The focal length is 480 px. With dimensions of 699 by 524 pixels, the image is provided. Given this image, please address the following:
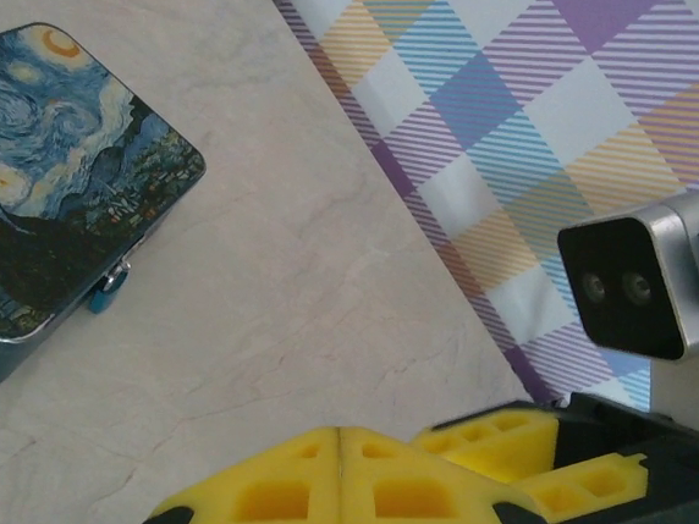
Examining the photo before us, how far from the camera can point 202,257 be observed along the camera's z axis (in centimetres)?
37.3

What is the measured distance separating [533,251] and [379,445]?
1.960ft

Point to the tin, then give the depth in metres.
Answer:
(50,186), 0.237 metres

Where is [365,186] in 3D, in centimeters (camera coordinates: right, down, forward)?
(2.0, -9.1, 58.3)

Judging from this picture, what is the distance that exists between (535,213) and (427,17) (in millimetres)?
287

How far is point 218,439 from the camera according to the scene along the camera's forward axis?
31.1 centimetres

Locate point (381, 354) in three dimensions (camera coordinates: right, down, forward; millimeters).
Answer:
(31, 89, 457)

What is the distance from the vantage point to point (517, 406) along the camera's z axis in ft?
0.534

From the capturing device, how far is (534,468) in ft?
0.472

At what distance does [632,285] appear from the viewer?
0.453 ft

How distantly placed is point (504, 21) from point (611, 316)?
53.2 centimetres

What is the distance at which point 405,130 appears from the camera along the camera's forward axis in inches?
26.79

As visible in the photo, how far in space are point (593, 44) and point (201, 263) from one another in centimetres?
48.0

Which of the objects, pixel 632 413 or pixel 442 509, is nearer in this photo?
pixel 442 509

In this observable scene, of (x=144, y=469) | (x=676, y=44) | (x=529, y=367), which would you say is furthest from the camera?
(x=529, y=367)

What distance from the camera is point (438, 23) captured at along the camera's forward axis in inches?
24.27

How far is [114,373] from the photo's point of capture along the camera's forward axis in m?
0.287

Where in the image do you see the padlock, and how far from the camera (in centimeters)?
(106, 294), 28.5 centimeters

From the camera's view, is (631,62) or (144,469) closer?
(144,469)
